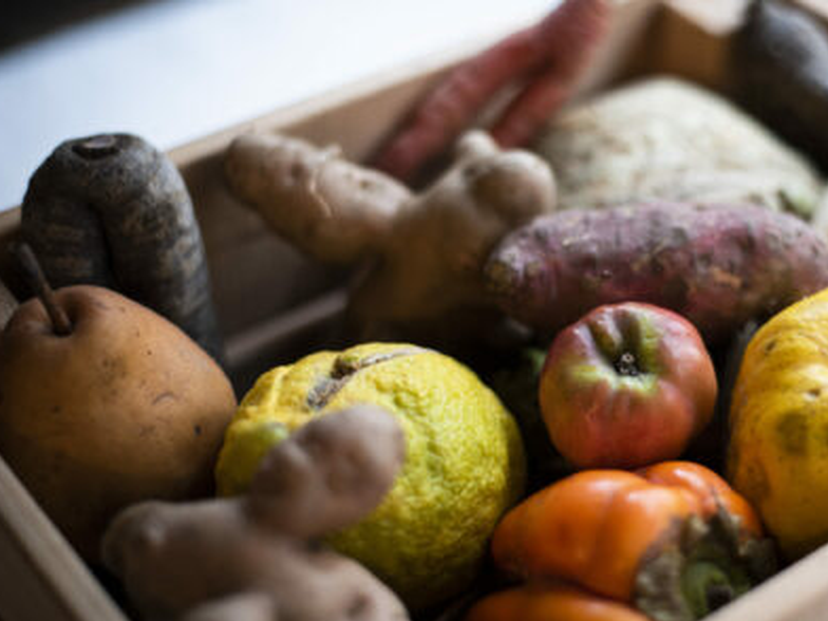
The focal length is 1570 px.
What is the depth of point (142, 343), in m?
0.51
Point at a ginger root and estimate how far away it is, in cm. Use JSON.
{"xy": [404, 229], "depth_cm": 60.8}
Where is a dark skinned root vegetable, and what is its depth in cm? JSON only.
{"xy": [660, 262], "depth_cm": 56.8}
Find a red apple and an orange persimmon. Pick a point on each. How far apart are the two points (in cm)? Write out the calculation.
Red apple: at (626, 387), depth ≈ 50.5 cm
Orange persimmon: at (641, 539), depth ≈ 46.3 cm
Offset in the image plane ≈ 4.3 cm
Depth offset = 50.5 - 46.3 = 4.2 cm
Straight-line distance = √(offset in the image plane² + depth offset²) = √(4.3² + 4.2²) = 6.0 cm
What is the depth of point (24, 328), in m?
0.50
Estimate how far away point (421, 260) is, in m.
0.60
